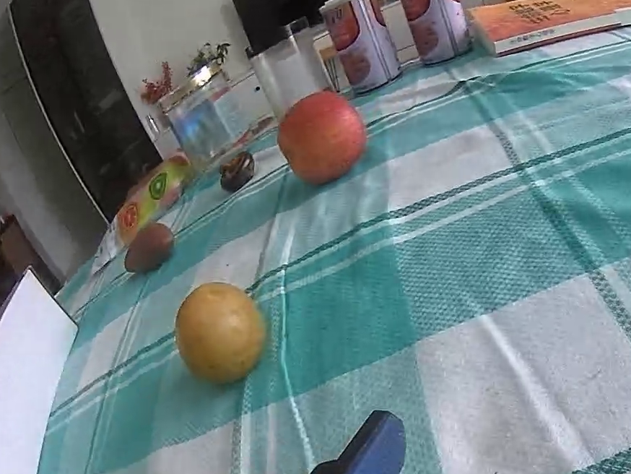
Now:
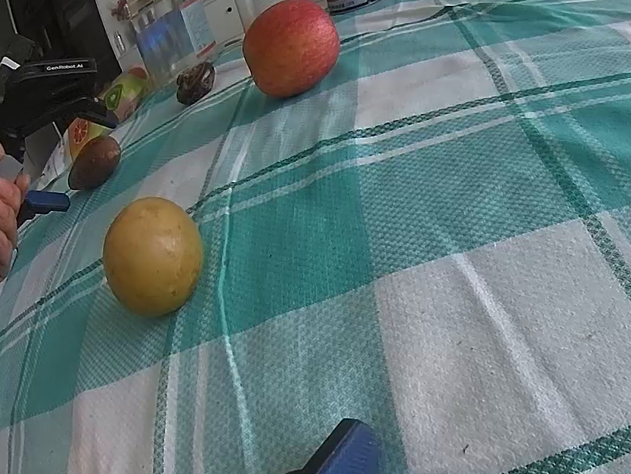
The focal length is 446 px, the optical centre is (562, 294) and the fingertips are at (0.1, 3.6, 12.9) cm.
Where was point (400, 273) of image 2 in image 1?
[436, 335]
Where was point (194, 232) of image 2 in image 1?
[255, 310]
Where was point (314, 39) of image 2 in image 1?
[342, 129]
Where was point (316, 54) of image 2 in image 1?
[346, 143]
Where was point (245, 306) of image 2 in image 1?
[306, 370]
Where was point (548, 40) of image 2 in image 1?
[554, 106]
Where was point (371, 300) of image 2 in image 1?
[413, 360]
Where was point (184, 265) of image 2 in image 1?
[249, 338]
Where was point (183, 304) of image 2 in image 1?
[250, 372]
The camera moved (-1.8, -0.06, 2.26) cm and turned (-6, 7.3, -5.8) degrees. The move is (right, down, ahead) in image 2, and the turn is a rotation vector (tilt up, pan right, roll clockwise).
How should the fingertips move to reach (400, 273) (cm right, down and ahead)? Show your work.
In image 1: (436, 335)
Lens distortion: too large to triangulate
Depth by eye ≈ 14.4 cm
Right of the camera ≈ -5.5 cm
Down from the camera ≈ -0.7 cm
From the fingertips = (right, down, depth) - fingertips = (-5.5, -0.7, 14.4) - (0.1, 3.6, 12.9) = (-5.6, -4.3, 1.5) cm
Between the fingers? no
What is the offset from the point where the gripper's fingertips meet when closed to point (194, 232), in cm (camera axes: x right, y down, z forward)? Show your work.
In image 1: (255, 310)
Lens distortion: too large to triangulate
Depth by eye ≈ 13.7 cm
Right of the camera ≈ -15.3 cm
Down from the camera ≈ -2.6 cm
From the fingertips = (right, down, depth) - fingertips = (-15.3, -2.6, 13.7) - (0.1, 3.6, 12.9) = (-15.4, -6.2, 0.8) cm
Between the fingers? no
